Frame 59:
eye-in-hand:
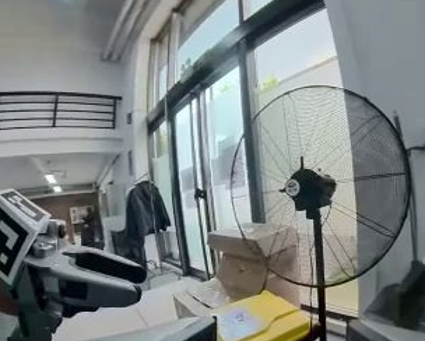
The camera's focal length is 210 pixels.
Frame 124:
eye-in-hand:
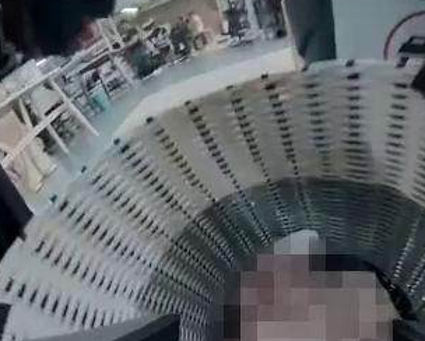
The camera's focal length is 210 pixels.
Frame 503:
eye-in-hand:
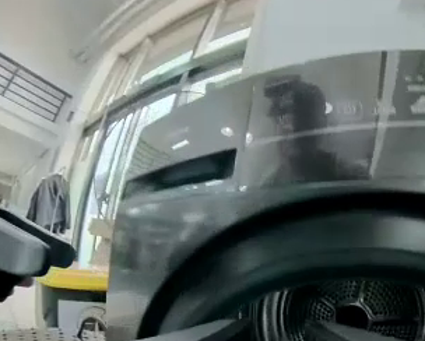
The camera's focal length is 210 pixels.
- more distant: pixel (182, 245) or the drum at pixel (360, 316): The drum at pixel (360, 316).
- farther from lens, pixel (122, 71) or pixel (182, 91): Pixel (122, 71).
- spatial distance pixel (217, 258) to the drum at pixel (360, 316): 0.51 m.
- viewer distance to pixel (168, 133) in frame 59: 3.18 m.
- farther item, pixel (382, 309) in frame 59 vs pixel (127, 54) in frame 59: Pixel (127, 54) in frame 59.
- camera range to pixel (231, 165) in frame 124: 0.27 m.
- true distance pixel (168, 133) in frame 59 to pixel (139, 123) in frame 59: 1.00 m.
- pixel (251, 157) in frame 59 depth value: 1.83 m.
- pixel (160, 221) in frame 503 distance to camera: 0.22 m.
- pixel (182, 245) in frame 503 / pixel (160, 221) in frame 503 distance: 0.05 m.
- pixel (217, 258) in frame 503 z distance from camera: 0.17 m.
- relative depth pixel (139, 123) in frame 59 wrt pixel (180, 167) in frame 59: 0.90 m.
